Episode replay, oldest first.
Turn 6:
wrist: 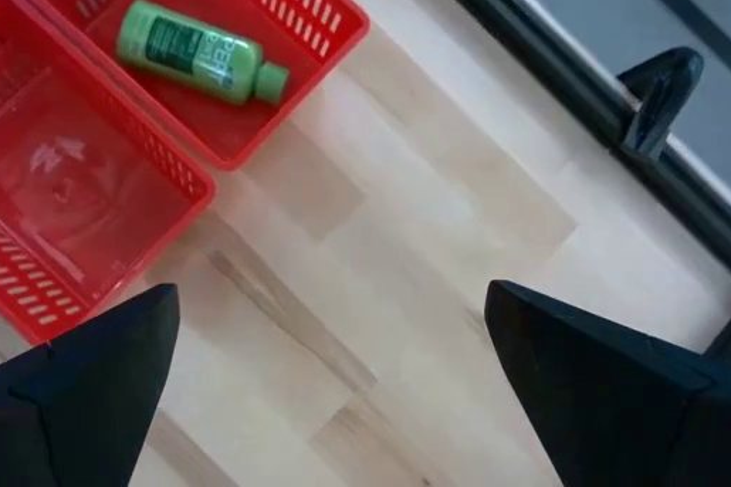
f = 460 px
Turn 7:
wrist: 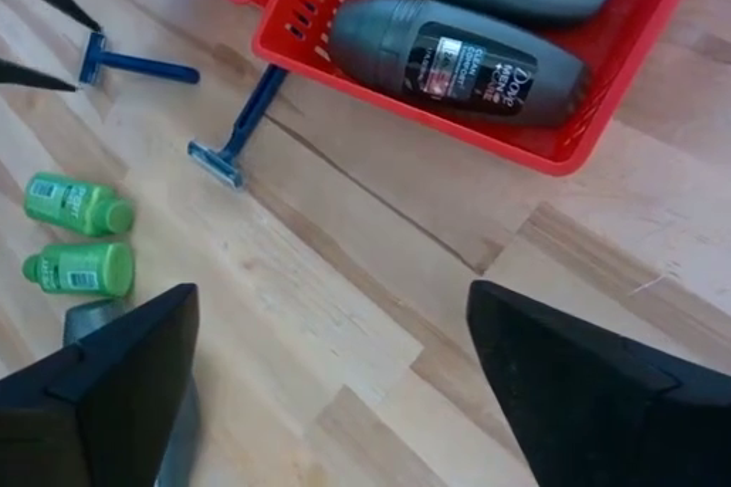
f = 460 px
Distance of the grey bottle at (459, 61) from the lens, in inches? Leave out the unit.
7.5
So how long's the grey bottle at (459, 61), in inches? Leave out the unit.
4.4
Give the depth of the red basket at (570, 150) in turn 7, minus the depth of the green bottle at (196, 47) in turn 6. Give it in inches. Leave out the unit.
-3.8
